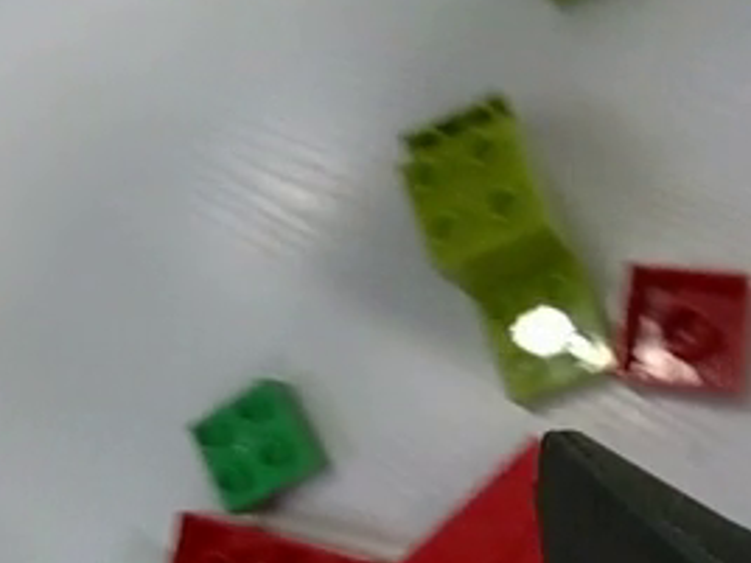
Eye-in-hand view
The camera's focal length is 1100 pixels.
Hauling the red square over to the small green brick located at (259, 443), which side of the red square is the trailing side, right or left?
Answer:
right
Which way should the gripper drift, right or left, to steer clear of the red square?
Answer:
left
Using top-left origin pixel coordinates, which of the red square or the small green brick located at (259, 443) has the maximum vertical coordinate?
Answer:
the small green brick
